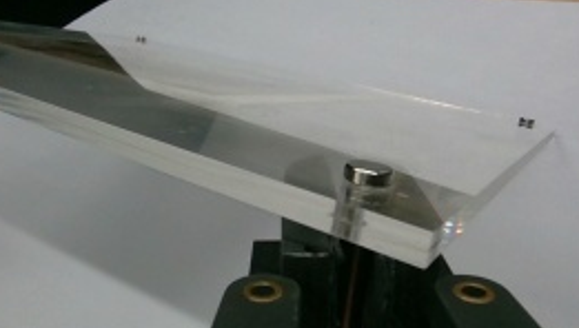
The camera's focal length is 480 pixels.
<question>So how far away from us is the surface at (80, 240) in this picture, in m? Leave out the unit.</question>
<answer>0.268</answer>
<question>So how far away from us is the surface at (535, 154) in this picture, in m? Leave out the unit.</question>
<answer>0.244</answer>
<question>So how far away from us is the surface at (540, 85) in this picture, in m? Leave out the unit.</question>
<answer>0.298</answer>
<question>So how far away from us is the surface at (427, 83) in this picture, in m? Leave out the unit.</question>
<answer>0.323</answer>
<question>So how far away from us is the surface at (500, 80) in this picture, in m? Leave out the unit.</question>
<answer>0.310</answer>
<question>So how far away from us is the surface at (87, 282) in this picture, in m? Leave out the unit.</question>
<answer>0.242</answer>
